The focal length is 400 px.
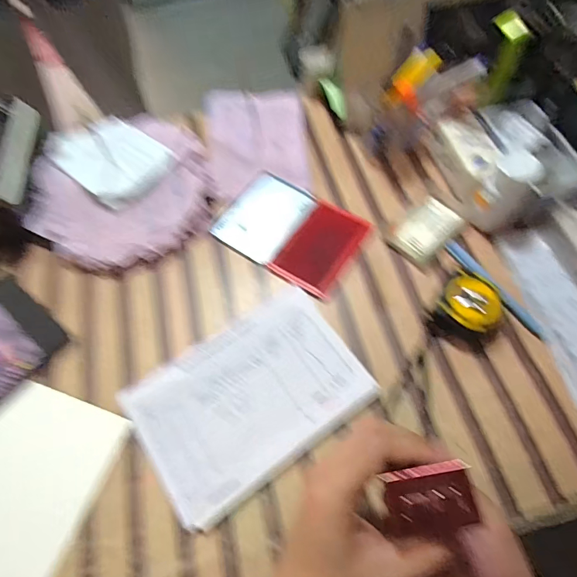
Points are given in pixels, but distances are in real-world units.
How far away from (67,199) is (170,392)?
0.278 m

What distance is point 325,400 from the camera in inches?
15.19

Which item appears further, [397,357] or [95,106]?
[95,106]

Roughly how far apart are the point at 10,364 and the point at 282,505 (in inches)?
12.60

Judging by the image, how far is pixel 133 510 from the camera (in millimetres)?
358

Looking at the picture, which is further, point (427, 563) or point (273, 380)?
point (273, 380)

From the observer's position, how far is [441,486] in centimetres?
22.3

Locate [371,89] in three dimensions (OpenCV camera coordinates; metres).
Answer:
(0.109, -0.259, 0.517)

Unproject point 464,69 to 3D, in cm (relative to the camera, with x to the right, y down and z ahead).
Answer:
(20.8, -25.9, 46.9)

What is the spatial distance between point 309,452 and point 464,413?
0.516 feet

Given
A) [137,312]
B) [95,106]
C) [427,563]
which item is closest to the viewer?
[427,563]

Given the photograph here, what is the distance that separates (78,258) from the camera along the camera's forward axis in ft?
1.548

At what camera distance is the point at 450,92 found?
49.0 centimetres

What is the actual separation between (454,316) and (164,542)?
34.0 centimetres

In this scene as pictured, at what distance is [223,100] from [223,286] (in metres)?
0.303

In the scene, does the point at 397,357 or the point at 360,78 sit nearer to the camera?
the point at 397,357

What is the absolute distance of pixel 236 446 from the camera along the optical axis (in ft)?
1.221

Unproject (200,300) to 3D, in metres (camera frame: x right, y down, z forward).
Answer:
(-0.101, 0.014, 0.455)

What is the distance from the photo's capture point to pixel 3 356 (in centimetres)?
42.9

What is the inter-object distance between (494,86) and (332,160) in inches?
8.45

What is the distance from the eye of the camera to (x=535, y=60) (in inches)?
19.00

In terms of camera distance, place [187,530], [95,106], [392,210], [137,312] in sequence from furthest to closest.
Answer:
[95,106]
[392,210]
[137,312]
[187,530]

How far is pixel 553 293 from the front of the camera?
437mm
